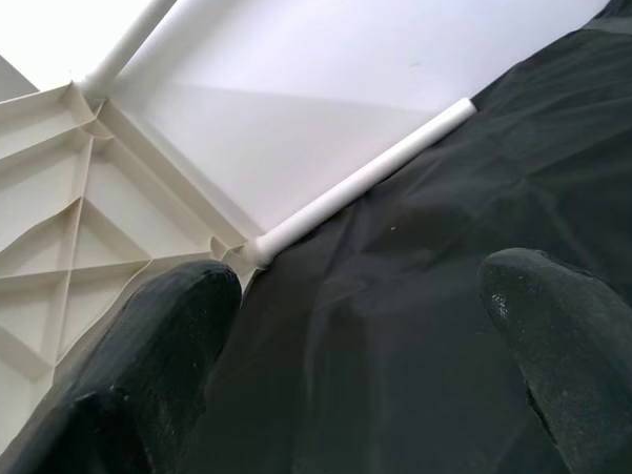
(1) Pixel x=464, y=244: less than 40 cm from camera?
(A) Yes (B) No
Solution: (A)
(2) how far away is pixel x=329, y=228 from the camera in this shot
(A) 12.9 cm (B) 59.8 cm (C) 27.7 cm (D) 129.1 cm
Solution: (B)
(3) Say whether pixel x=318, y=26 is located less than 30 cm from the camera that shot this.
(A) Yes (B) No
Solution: (B)
